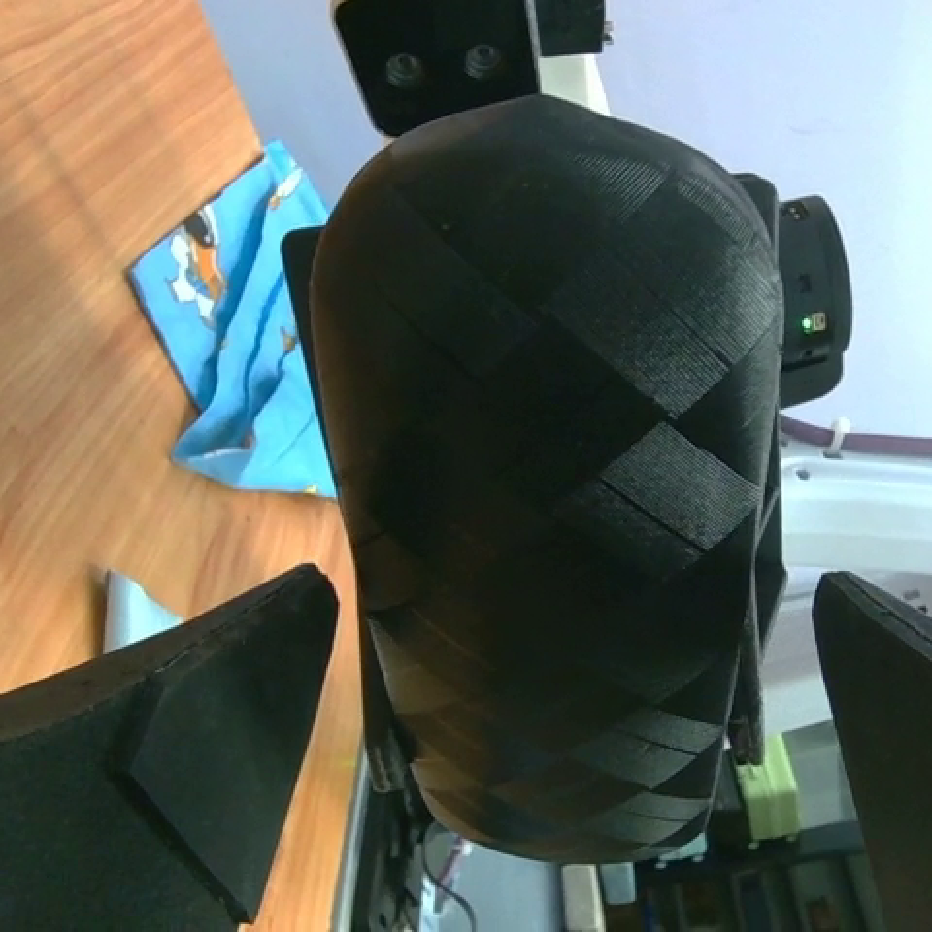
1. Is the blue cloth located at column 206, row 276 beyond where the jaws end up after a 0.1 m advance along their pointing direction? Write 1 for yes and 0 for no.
1
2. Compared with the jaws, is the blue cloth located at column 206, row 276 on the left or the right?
Left.
